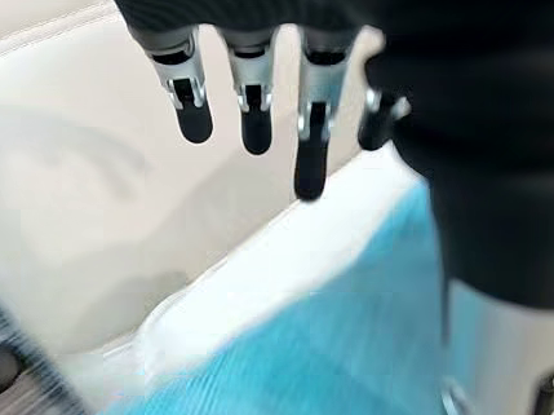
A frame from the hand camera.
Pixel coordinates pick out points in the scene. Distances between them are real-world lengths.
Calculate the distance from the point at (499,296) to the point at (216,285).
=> About 0.196 metres apart.
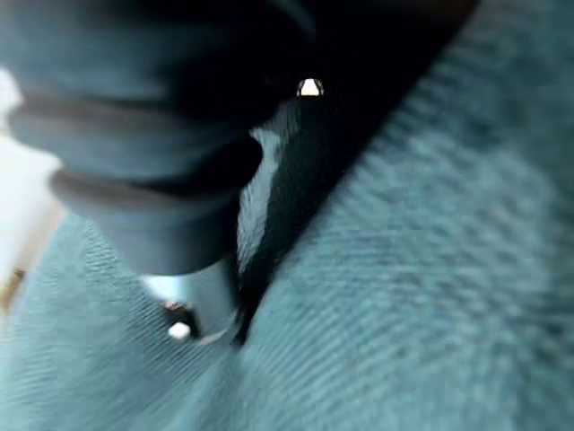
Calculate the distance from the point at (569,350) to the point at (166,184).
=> About 0.113 metres apart.
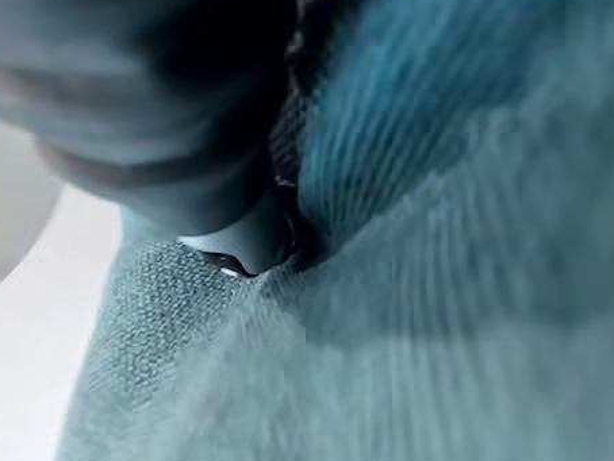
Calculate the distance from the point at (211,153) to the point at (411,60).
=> About 0.040 metres apart.
